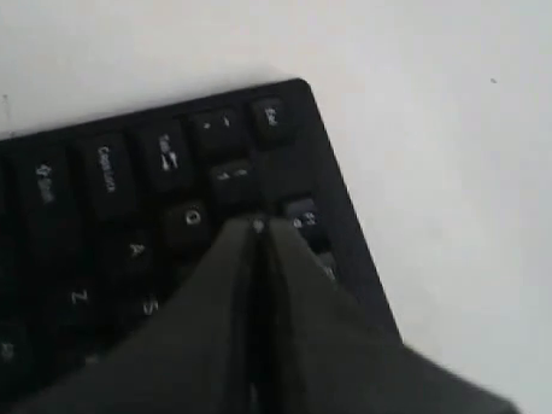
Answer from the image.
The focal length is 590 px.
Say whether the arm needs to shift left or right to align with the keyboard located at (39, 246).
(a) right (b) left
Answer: b
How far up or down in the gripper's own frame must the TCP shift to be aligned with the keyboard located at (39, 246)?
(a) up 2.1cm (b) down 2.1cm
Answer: b
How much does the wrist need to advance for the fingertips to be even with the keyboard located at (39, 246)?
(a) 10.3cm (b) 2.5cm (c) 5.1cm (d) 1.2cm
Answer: c
